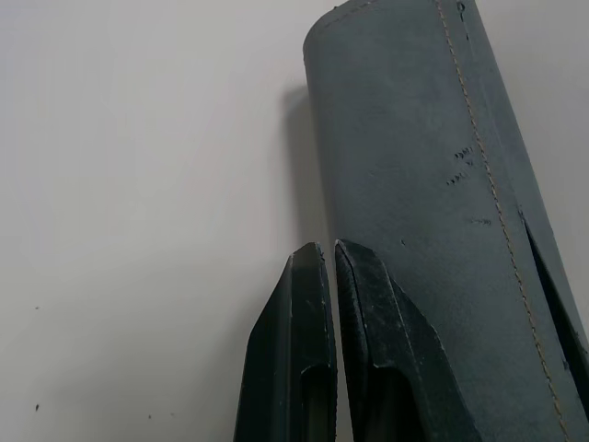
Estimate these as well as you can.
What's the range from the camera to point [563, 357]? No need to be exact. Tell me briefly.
Relative to the camera, point [563, 357] sits at a depth of 7 cm.

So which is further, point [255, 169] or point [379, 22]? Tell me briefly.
Of point [255, 169] and point [379, 22], the camera is farther from point [255, 169].

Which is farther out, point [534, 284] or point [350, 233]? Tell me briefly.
Depth comparison of point [534, 284] and point [350, 233]: the farther is point [350, 233].

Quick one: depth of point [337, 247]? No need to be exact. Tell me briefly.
Point [337, 247] is at a depth of 10 cm.

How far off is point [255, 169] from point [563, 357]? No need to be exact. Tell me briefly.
Measured point to point, point [563, 357] and point [255, 169] are 10 cm apart.

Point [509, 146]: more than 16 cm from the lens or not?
No.

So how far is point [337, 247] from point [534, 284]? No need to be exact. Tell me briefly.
Point [337, 247] and point [534, 284] sit about 5 cm from each other.

